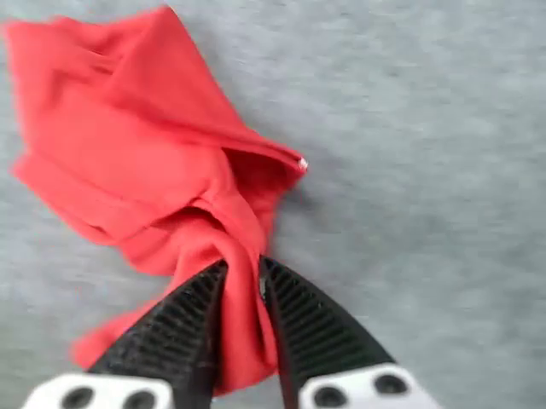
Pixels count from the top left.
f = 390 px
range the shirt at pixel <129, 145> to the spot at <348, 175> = 13.0 cm.
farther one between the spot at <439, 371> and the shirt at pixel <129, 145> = The spot at <439, 371>.
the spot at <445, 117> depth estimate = 23.7 cm.
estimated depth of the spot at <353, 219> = 24.1 cm.
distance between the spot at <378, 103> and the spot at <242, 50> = 9.0 cm.
